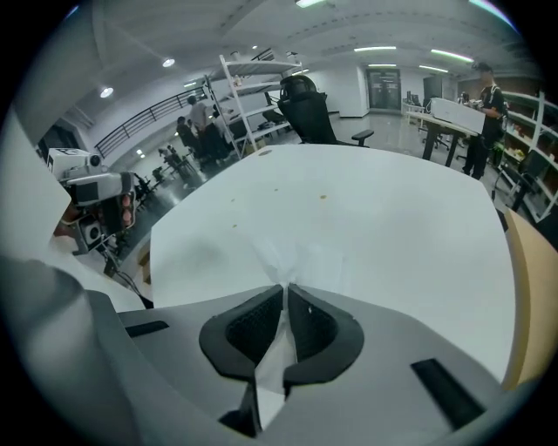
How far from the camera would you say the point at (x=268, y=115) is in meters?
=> around 2.600 m
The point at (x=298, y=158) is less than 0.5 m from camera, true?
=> yes
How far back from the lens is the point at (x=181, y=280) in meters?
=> around 0.169 m
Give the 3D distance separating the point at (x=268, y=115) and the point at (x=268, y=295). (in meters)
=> around 3.597 m
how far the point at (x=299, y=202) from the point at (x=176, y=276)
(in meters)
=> around 0.248 m
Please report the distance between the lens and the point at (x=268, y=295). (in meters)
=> around 0.090 m
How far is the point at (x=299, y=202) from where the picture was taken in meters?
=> around 0.221 m
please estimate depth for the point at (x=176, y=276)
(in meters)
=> around 0.177 m
